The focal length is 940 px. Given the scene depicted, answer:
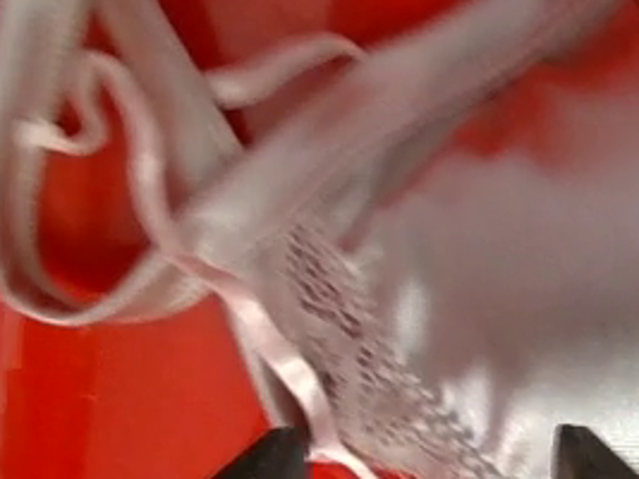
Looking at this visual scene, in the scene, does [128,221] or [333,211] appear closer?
[333,211]

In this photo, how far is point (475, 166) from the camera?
17.0 centimetres

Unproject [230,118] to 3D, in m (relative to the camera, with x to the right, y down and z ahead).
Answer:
(-0.017, -0.024, 0.196)

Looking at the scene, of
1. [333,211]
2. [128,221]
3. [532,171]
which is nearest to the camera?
[532,171]

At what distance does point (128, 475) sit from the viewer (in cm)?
23.2

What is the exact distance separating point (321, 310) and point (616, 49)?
75 mm

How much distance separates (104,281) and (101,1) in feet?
0.195

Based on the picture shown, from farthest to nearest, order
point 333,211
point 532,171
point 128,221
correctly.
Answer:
point 128,221 → point 333,211 → point 532,171

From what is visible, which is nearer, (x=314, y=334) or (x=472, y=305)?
(x=472, y=305)

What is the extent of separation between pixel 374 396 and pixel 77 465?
0.284 feet

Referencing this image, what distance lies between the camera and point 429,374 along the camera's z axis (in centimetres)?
17.9

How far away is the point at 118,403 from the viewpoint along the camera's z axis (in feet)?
0.737

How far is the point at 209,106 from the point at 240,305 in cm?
4.0

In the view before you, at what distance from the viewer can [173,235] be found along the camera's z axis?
0.195m

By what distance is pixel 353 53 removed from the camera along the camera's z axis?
18.8cm

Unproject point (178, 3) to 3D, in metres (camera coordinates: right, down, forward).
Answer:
(-0.027, -0.046, 0.192)

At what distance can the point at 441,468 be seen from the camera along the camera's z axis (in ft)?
0.608

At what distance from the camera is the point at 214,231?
19.3cm

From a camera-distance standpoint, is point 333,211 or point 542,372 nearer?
point 542,372

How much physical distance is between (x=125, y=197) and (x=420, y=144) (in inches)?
2.61

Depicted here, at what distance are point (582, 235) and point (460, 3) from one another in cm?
5.4

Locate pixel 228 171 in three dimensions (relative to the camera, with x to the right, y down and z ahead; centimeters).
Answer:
(-1.8, -1.3, 19.3)

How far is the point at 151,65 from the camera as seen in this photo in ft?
0.625
